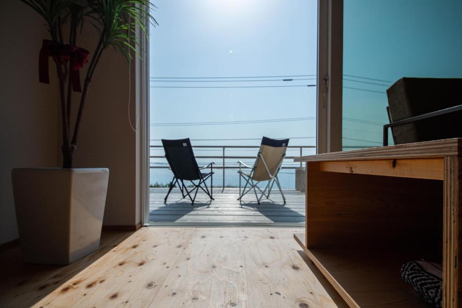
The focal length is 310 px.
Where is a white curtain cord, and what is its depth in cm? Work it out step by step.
Location: (130, 94)
Edges: (129, 17), (135, 131)
Apparent span = sqrt((135 - 129)^2 + (131 - 17)^2) = 114 px
Actual span: about 75.8 cm
Distance = focal length * actual span / apparent span = 310 * 75.8 / 114 = 206.1 cm
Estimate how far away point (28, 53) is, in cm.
178.9
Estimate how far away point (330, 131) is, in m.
2.055
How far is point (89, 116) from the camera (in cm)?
201.9
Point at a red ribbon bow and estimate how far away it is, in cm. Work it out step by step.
Location: (62, 59)
Edges: (39, 54), (82, 66)
Apparent span = sqrt((82 - 39)^2 + (66 - 54)^2) = 45 px
Actual span: about 22.1 cm
Distance = focal length * actual span / apparent span = 310 * 22.1 / 45 = 152.2 cm
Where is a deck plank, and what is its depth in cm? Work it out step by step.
Location: (227, 209)
Edges: (149, 207), (304, 209)
Apparent span = sqrt((304 - 149)^2 + (209 - 207)^2) = 155 px
Actual span: about 139.9 cm
Distance = focal length * actual span / apparent span = 310 * 139.9 / 155 = 279.8 cm
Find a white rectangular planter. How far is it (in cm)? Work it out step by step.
Location: (59, 212)
Edges: (41, 263), (74, 169)
Apparent span = sqrt((74 - 41)^2 + (263 - 169)^2) = 100 px
Actual span: about 47.0 cm
Distance = focal length * actual span / apparent span = 310 * 47.0 / 100 = 145.7 cm
